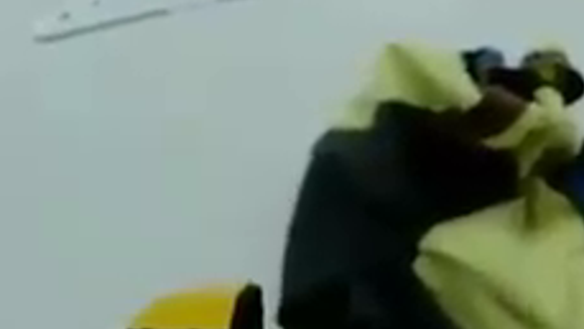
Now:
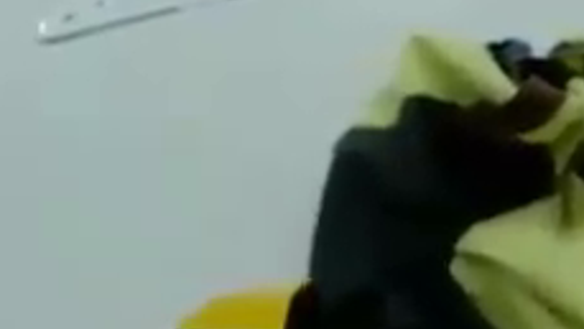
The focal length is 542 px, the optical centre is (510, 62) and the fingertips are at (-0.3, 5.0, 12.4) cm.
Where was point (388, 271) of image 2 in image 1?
[357, 267]
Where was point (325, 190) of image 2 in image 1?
[301, 188]
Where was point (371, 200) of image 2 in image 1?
[344, 199]
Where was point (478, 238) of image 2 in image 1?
[440, 237]
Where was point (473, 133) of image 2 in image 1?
[445, 137]
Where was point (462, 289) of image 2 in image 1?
[424, 285]
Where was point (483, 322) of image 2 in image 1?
[442, 318]
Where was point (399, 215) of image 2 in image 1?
[369, 214]
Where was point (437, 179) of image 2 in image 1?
[407, 181]
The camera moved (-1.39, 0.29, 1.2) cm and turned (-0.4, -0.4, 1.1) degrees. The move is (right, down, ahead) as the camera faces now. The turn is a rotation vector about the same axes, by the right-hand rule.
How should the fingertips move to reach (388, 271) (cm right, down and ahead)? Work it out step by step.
In image 1: (357, 267)
Lens distortion: too large to triangulate
Depth ≈ 21.0 cm
Right of the camera ≈ -5.1 cm
Down from the camera ≈ 8.7 cm
Offset = (right, down, depth) − fingertips = (-5.1, 8.7, 21.0) − (-0.3, 5.0, 12.4) = (-4.8, 3.7, 8.6) cm
If I closed now, would that point be between the fingertips? no
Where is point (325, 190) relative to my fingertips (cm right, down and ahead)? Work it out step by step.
In image 1: (301, 188)
Lens distortion: too large to triangulate
Depth ≈ 25.5 cm
Right of the camera ≈ -9.3 cm
Down from the camera ≈ 6.4 cm
Offset = (right, down, depth) − fingertips = (-9.3, 6.4, 25.5) − (-0.3, 5.0, 12.4) = (-9.0, 1.4, 13.1) cm
If I closed now, would that point be between the fingertips? no
